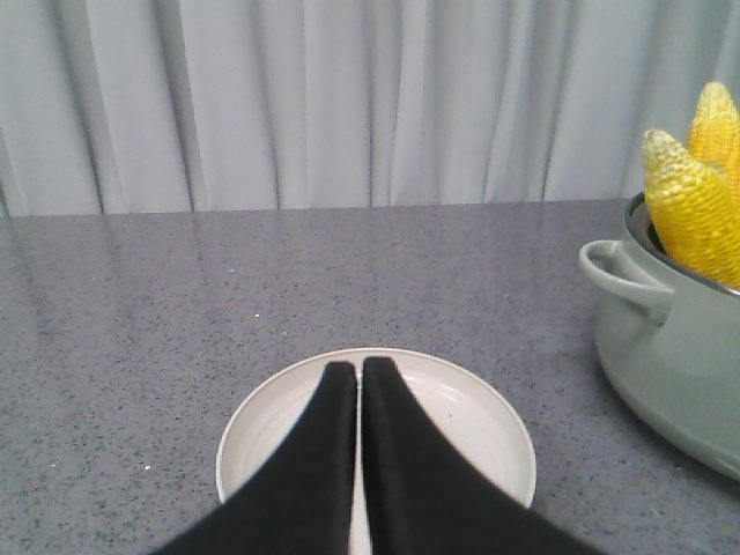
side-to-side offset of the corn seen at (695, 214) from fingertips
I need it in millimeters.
right by 195 millimeters
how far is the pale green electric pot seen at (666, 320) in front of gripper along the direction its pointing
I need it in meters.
0.203 meters
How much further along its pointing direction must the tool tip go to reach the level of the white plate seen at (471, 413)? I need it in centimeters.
22.7 centimeters
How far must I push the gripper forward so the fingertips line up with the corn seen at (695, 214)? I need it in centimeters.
21.1 centimeters
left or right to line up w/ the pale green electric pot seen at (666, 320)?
right
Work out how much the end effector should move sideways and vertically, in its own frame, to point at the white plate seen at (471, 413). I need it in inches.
right by 3.2 inches, then down by 7.0 inches
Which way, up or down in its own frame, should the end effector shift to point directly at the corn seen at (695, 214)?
down
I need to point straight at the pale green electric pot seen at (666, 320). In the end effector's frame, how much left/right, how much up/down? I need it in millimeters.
right by 187 millimeters, then down by 92 millimeters
